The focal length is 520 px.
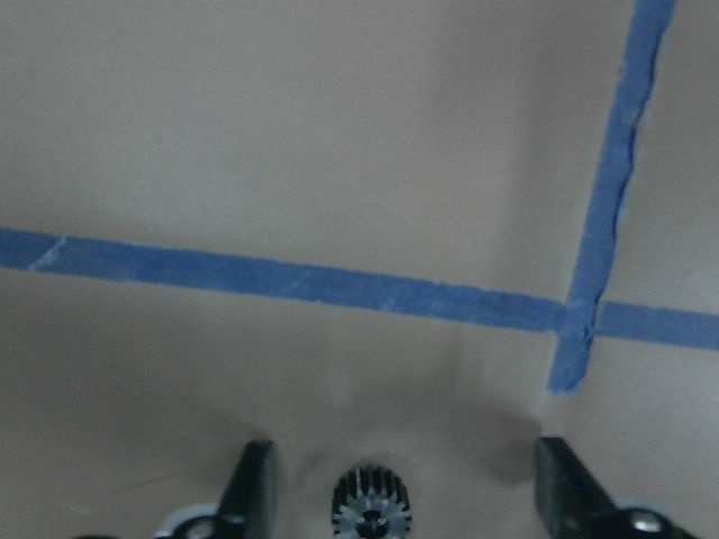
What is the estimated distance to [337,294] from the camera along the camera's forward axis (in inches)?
5.39

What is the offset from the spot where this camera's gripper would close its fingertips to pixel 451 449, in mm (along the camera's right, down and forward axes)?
(13, -7, -12)

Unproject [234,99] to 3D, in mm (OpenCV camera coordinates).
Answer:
(-31, -42, 126)

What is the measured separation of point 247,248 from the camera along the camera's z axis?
0.438 feet

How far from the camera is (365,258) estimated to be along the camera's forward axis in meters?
0.14

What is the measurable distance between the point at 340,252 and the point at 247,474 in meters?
0.06

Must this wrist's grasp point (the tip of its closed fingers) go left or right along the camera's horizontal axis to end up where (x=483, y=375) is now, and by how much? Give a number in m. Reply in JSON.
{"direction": "right", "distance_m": 0.021}

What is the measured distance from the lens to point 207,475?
5.76 inches

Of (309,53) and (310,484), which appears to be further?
(310,484)

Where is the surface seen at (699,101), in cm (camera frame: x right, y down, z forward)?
(8.5, -4.3, 13.0)

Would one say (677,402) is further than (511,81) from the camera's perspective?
Yes

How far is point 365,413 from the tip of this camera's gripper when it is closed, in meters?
0.03

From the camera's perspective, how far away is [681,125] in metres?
0.13

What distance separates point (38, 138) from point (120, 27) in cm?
3.3

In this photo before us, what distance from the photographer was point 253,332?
0.453 ft

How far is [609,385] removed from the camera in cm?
14.6

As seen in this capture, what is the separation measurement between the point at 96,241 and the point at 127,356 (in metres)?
0.03

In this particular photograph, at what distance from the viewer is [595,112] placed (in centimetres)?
13.0

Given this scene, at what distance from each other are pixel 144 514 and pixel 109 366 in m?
0.04

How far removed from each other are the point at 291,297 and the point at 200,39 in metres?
0.07

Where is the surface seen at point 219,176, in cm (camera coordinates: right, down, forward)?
(-3.5, -2.4, 12.9)

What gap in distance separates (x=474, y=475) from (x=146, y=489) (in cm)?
9.3

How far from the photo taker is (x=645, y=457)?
0.495 ft
